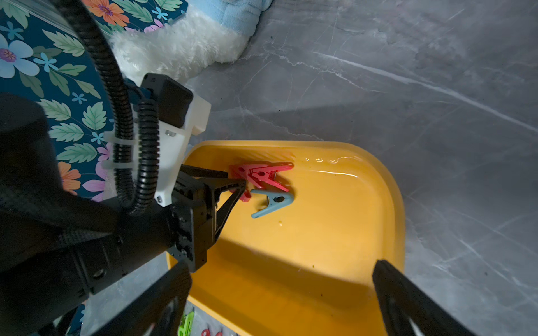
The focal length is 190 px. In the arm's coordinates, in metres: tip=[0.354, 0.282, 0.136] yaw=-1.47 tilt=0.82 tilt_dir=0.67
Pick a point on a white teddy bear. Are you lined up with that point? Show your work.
White teddy bear: at (180, 44)
Going straight down, the gripper lands at: (334, 237)
Gap right in the image: about -0.148 m
Gap up in the image: about 0.205 m
Image right, in the arm's axes = (cos(yaw), sin(yaw)) = (cos(-1.47), sin(-1.47)) = (0.101, -0.995)
Image up, in the arm's axes = (-sin(yaw), cos(yaw)) = (0.995, 0.101)
Move = gap right * image right + gap up * image up = -0.148 * (0.101, -0.995) + 0.205 * (0.995, 0.101) = (0.189, 0.168) m
Goal = tip + move = (0.354, 0.282) + (0.189, 0.168) = (0.543, 0.450) m
Distance to move = sqrt(0.189^2 + 0.168^2) = 0.253 m
Lined up (within 0.02 m)? 0.253 >= 0.02, so no
